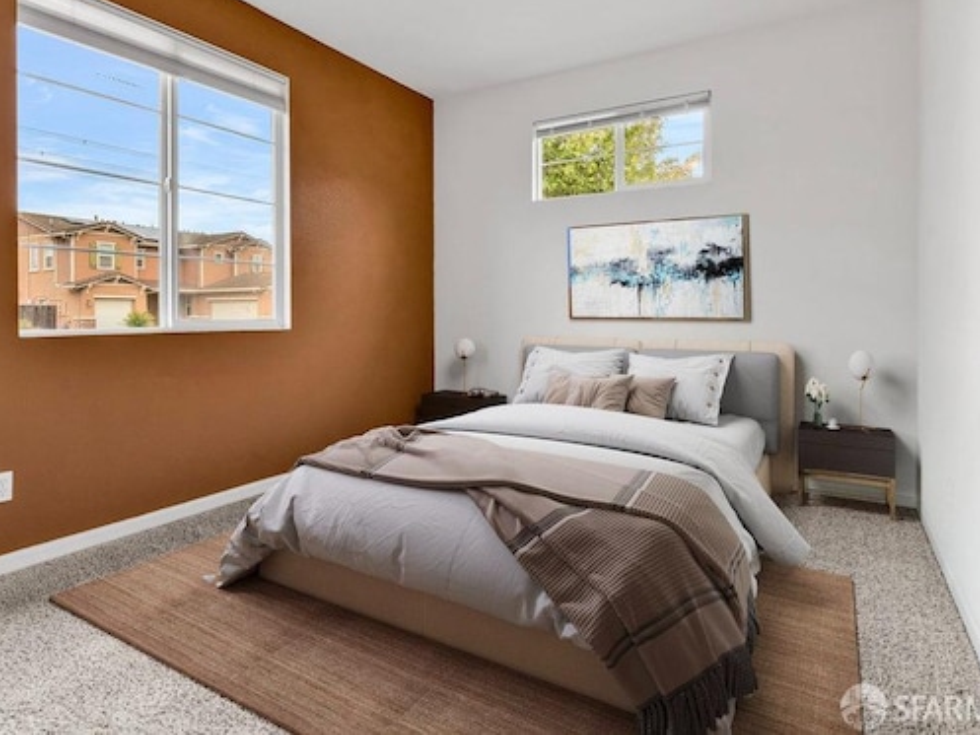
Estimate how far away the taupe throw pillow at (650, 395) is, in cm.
355.7
